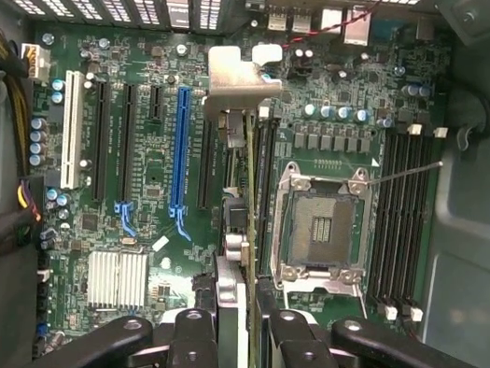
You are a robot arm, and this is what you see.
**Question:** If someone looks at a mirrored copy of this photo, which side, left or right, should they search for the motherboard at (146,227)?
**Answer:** right

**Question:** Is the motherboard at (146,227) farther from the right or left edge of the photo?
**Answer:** right

